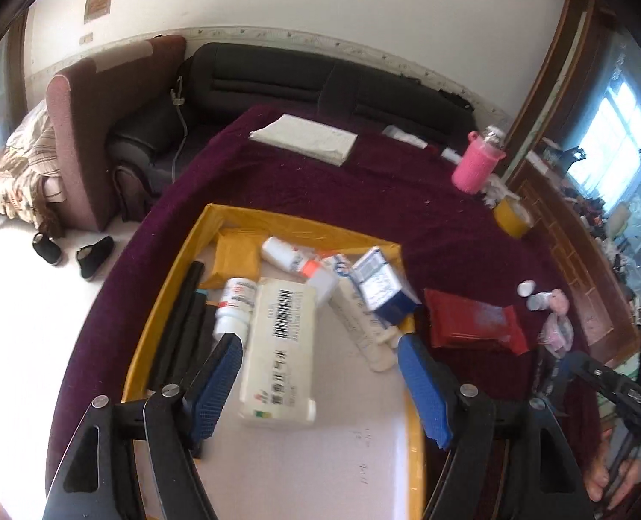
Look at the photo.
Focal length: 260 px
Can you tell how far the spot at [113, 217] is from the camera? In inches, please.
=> 42 inches
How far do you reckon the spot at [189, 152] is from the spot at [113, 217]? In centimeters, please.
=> 60 centimeters
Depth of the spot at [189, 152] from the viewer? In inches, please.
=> 38 inches
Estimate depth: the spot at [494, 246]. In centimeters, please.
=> 44 centimeters
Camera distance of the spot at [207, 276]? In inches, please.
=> 9 inches
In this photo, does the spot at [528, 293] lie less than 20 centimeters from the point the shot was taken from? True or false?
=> false
